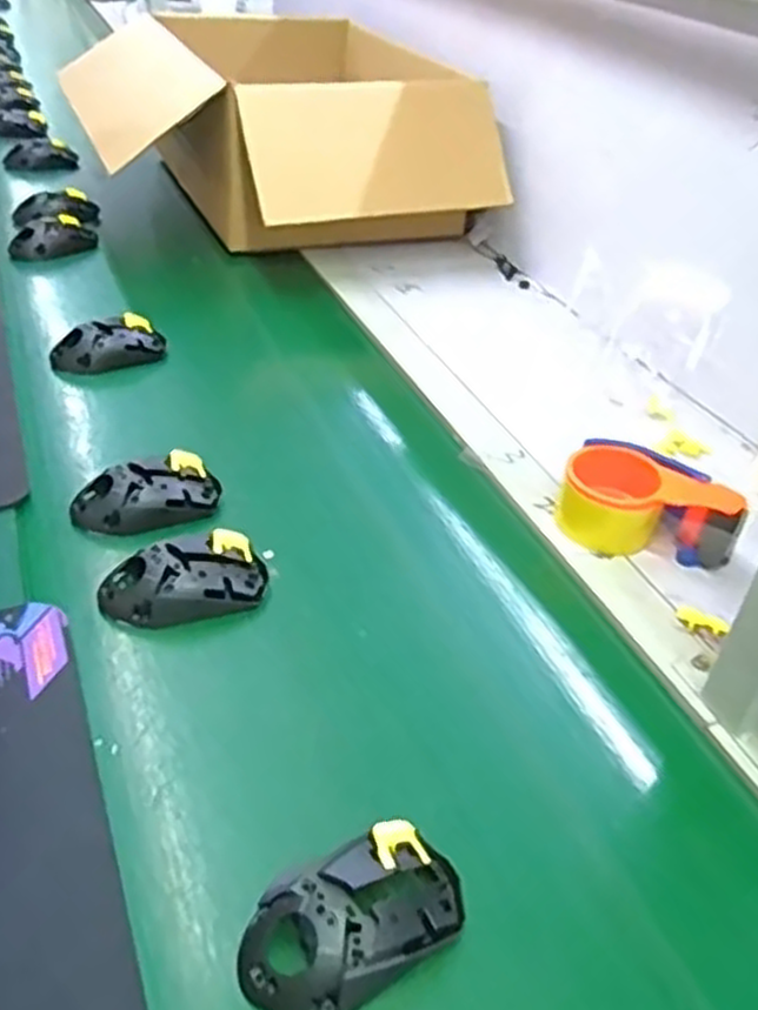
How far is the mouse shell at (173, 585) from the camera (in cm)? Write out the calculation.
Opposite edges: (96, 600), (266, 564)
Real span ≈ 12.3 cm
Span in pixels = √((266 − 96)² + (600 − 564)²) = 174 px
Focal length ≈ 860 px
Distance from the camera = focal length × real span ÷ span in pixels = 860 × 12.3 ÷ 174 = 60.8 cm
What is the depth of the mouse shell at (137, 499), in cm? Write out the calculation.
Opposite edges: (69, 515), (218, 479)
Real span ≈ 12.3 cm
Span in pixels = √((218 − 69)² + (515 − 479)²) = 153 px
Distance from the camera = focal length × real span ÷ span in pixels = 860 × 12.3 ÷ 153 = 69.1 cm
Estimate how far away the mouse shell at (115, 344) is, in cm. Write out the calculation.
Opposite edges: (49, 359), (164, 336)
Real span ≈ 12.2 cm
Span in pixels = √((164 − 49)² + (359 − 336)²) = 117 px
Distance from the camera = focal length × real span ÷ span in pixels = 860 × 12.2 ÷ 117 = 89.7 cm
